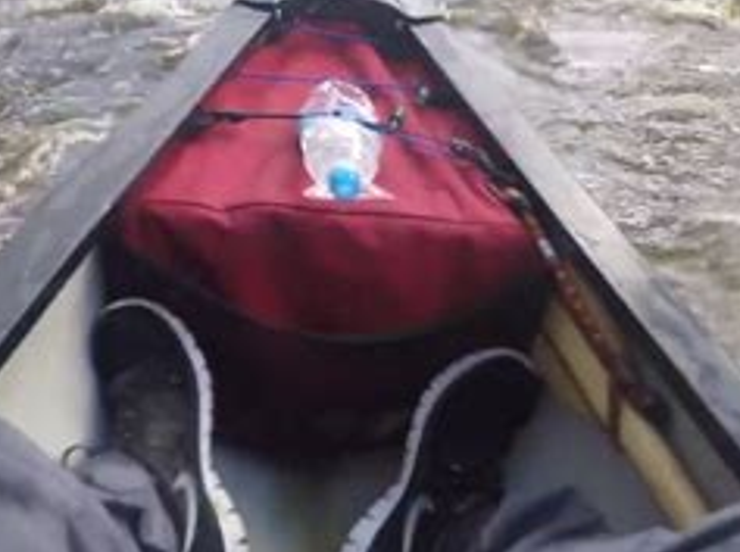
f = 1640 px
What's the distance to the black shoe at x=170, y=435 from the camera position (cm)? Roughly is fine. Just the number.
144
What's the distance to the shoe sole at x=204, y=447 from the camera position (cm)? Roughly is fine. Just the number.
143
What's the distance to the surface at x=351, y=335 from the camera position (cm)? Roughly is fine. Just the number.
153
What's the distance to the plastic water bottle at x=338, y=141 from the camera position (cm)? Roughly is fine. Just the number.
165
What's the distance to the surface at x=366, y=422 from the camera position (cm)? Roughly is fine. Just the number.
158
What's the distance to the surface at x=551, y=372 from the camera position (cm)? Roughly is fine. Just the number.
155
